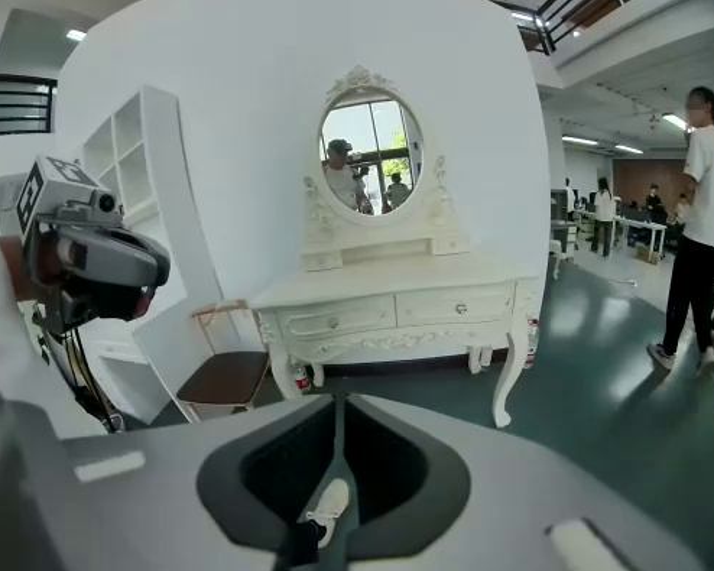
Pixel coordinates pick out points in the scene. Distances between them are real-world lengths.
> What's the straight distance from pixel [464, 365] over to pixel [406, 354]? Tell me briefly.
Somewhere around 0.362m.
> Quick one: pixel [464, 365] or pixel [311, 362], which is farther out from the camera? Tell me briefly.
Pixel [464, 365] is the farther one.
> How far off is pixel [346, 103] from pixel [240, 288]? Tell me briefly.
Around 1.135m.
> how far away is pixel [240, 288] from the camera in this shot
Tell me briefly.
Its depth is about 1.202m.
> What depth would a depth sensor at the camera report for pixel [542, 233]? Tell me briefly.
The depth is 0.968m.
> the depth at pixel [346, 103]? Tell me briefly.
I'd say 0.837m.
